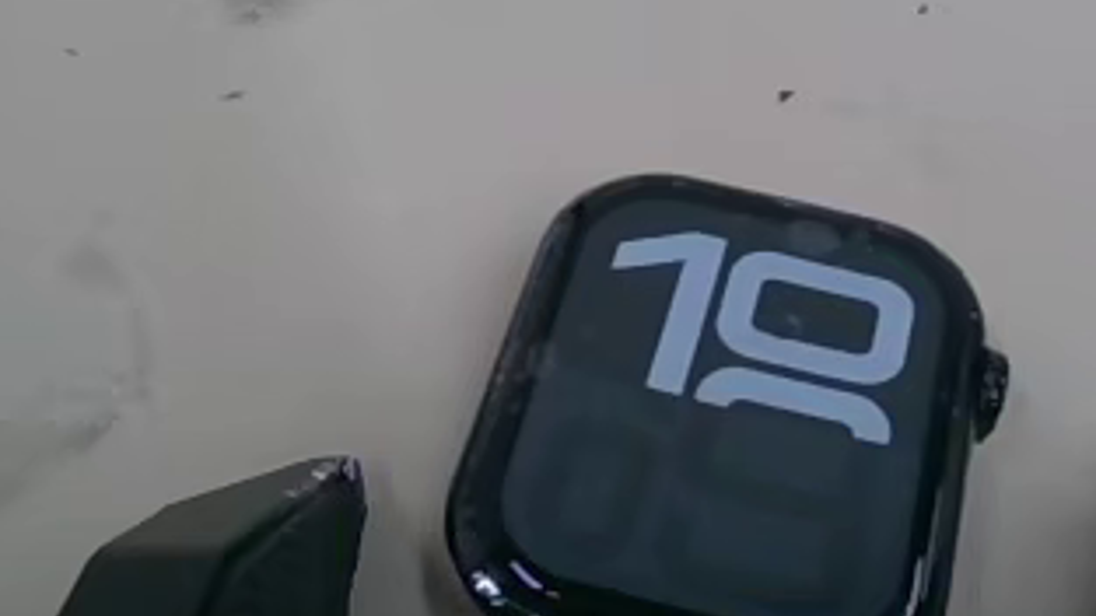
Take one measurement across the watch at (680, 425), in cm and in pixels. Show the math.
True span ~ 3.6 cm
Opposite edges: (493, 379), (962, 496)
Span in pixels = sqrt((962 - 493)**2 + (496 - 379)**2) = 483 px
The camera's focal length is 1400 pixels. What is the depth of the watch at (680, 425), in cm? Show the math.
Depth = focal length * true span / span in pixels = 1400 * 3.6 / 483 = 10.4 cm
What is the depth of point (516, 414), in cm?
10.5
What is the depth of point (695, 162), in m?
0.130
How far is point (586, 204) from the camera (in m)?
0.116
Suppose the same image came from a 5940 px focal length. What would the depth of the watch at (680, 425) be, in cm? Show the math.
Depth = focal length * true span / span in pixels = 5940 * 3.6 / 483 = 44.3 cm
